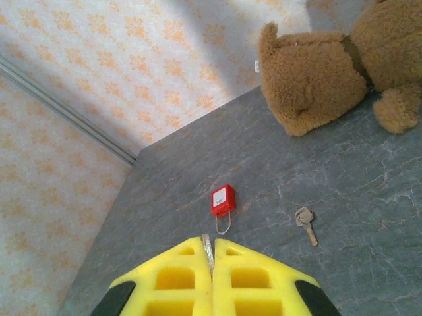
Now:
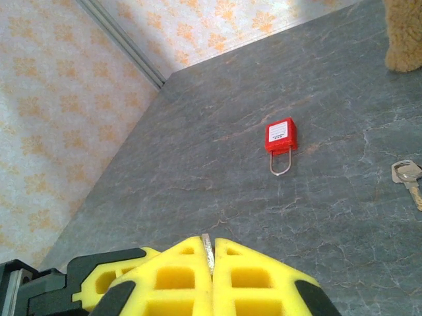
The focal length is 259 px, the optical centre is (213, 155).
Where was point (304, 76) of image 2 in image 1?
[238, 144]
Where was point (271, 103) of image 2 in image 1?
[217, 171]
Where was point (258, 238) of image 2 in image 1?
hidden
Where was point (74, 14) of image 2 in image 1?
[48, 119]
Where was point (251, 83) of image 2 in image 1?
[201, 155]
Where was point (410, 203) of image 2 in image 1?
[308, 241]
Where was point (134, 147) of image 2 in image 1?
[113, 226]
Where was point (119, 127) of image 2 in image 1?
[98, 208]
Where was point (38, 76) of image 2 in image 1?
[19, 178]
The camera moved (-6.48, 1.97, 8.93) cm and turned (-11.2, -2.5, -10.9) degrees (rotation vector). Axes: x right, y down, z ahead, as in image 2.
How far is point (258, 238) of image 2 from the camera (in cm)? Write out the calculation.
In image 1: hidden, so can't triangulate
Depth by eye ≈ 29.3 cm
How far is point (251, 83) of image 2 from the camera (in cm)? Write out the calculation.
In image 1: (201, 155)
Lens distortion: small
With the camera's turn undone = (201, 155) rotated by (11.2, 2.5, 10.9) degrees = (217, 103)
Parallax in x = 217 − 251 = -34 px
Pixels from centre = 217 − 213 = 4 px
Depth = (focal length × move right − pixels from centre × move ahead) / parallax = (259 × (-6.48) − 4 × 8.93) / (-34) = (-1678.32 − 35.72) / (-34) = -1714.04 / (-34) = 50.4 cm
